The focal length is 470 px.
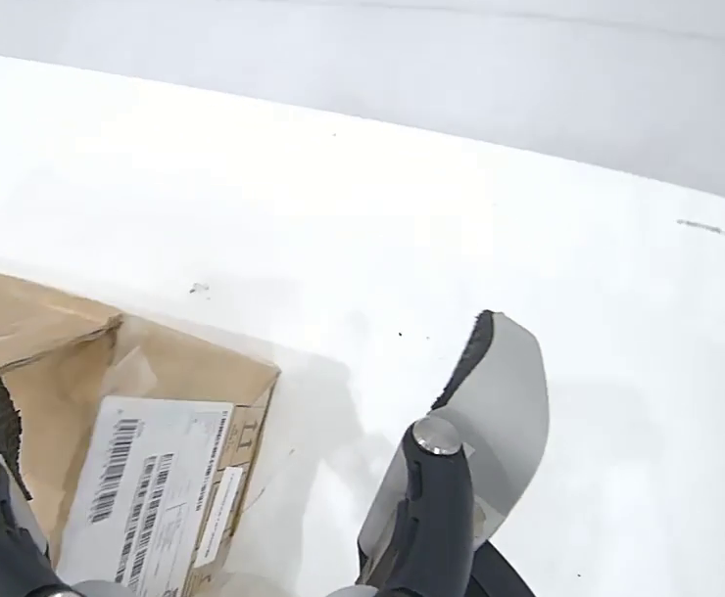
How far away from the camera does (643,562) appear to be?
0.755 ft

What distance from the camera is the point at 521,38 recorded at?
3.375ft

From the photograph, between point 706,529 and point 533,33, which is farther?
point 533,33

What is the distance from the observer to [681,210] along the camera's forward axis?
26.2cm

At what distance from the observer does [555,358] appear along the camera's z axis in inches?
10.03

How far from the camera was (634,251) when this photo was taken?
26.1cm

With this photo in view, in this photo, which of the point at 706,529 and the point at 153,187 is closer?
the point at 706,529

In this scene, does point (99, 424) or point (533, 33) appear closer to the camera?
point (99, 424)

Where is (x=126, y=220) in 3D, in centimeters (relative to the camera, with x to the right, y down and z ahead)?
(-17.0, -5.6, 31.1)

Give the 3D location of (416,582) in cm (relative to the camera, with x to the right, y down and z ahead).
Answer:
(0.7, 4.1, 6.8)

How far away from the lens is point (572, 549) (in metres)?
0.235

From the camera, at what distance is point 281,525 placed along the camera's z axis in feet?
0.831

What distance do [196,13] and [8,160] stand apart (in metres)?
1.100

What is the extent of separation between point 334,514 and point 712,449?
0.586 feet

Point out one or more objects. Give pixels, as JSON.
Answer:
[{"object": "shipping label", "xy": [166, 493]}]

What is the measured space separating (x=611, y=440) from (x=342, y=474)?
13.0 cm

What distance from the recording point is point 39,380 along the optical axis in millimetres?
113

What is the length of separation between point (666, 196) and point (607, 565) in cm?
17.8
